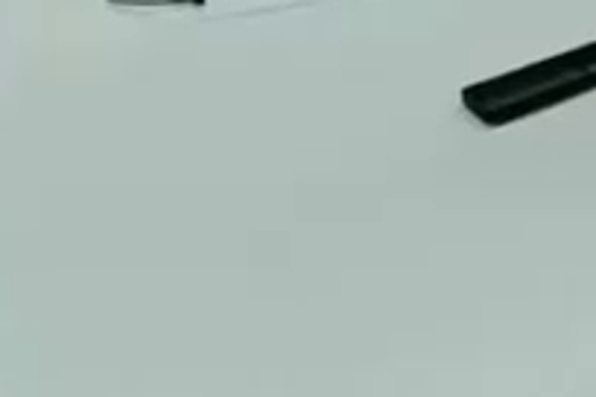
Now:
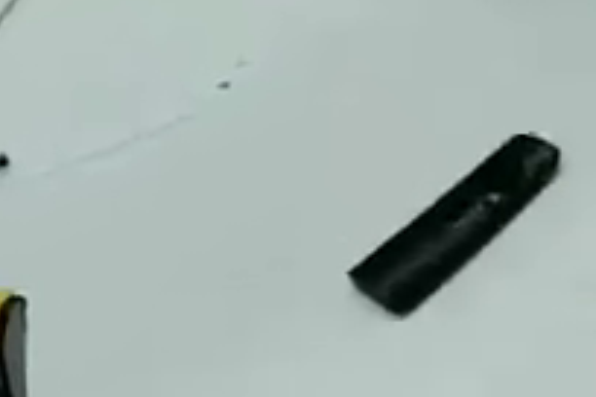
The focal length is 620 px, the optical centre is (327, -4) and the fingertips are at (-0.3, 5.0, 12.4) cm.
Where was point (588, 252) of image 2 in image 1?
out of view
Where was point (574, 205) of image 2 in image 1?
out of view
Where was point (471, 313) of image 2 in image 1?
[551, 139]
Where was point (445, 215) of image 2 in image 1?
[549, 70]
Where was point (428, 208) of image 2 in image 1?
[534, 63]
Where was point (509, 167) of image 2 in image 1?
out of view
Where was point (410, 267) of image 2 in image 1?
[512, 98]
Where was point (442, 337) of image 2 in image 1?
[523, 149]
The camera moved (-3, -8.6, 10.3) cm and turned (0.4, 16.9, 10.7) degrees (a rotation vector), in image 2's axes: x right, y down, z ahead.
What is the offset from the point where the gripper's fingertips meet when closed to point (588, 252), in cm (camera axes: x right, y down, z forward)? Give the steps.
In image 1: out of view, so can't triangulate
Depth ≈ 29.7 cm
Right of the camera ≈ 14.3 cm
Down from the camera ≈ 14.0 cm
From the fingertips = (right, down, depth) - fingertips = (14.3, 14.0, 29.7) - (-0.3, 5.0, 12.4) = (14.6, 9.0, 17.3) cm
Between the fingers? no
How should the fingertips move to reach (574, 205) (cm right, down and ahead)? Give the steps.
In image 1: out of view, so can't triangulate
Depth ≈ 33.0 cm
Right of the camera ≈ 14.5 cm
Down from the camera ≈ 12.3 cm
From the fingertips = (right, down, depth) - fingertips = (14.5, 12.3, 33.0) - (-0.3, 5.0, 12.4) = (14.8, 7.3, 20.6) cm
Between the fingers? no
